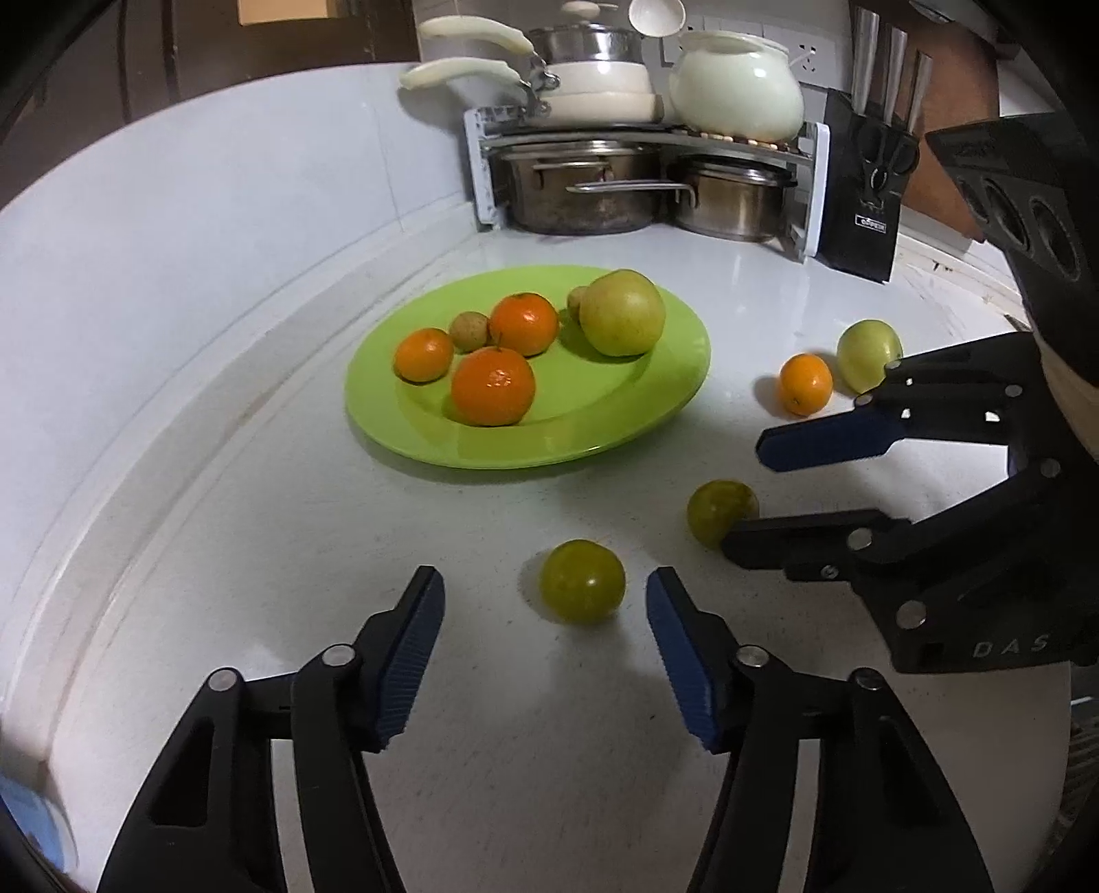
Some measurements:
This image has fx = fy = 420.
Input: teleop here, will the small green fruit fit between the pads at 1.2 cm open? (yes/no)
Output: No
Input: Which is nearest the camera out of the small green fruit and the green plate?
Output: The small green fruit
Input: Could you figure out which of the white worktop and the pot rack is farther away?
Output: The pot rack
